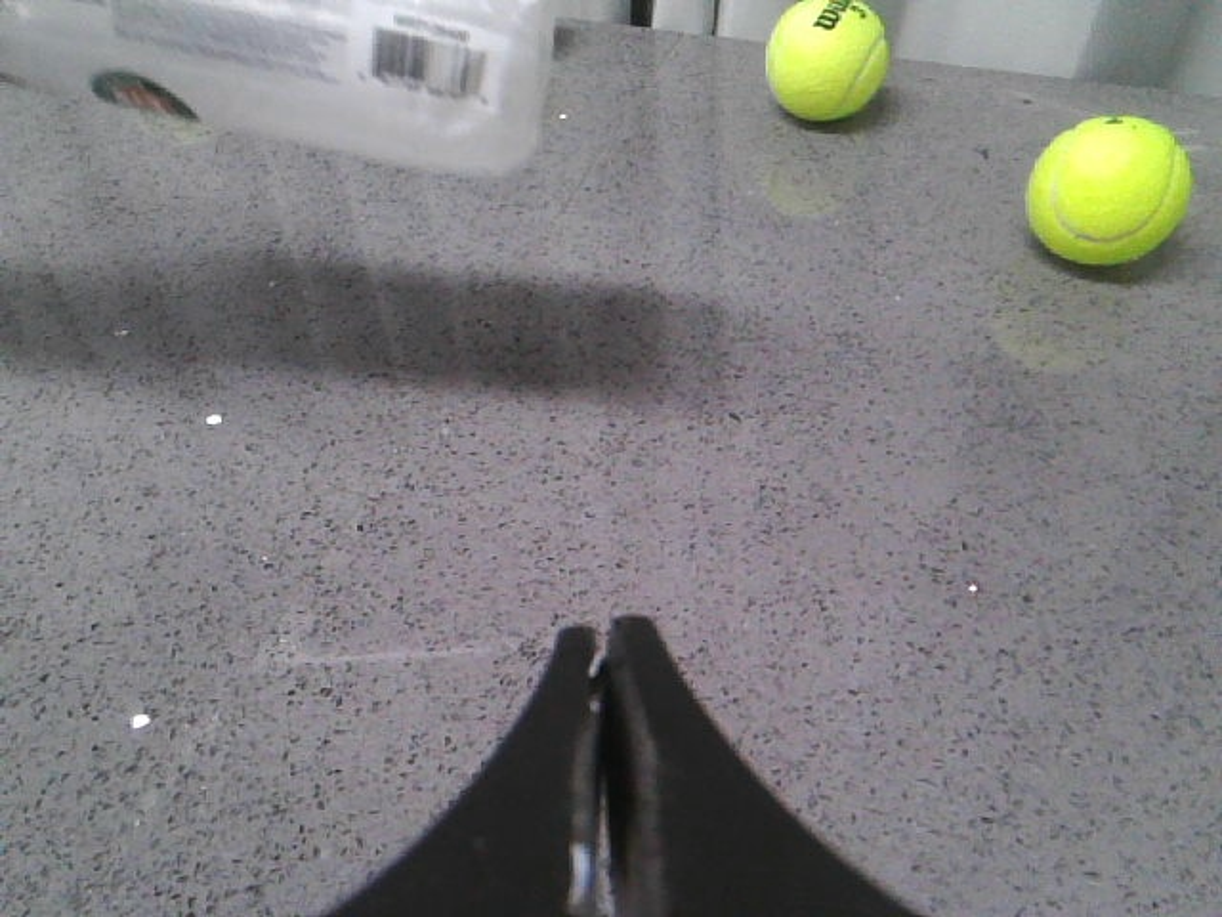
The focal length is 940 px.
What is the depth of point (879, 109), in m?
0.563
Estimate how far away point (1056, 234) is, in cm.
43.2
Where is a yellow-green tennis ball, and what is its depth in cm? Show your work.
Location: (1110, 190)
Edge pixels: (1109, 117), (1109, 264)
Size in pixels = 264 - 117 = 147 px
Physical size ≈ 6.4 cm
Depth = focal length · physical size / size in pixels = 940 · 6.4 / 147 = 40.9 cm
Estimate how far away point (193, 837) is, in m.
0.266
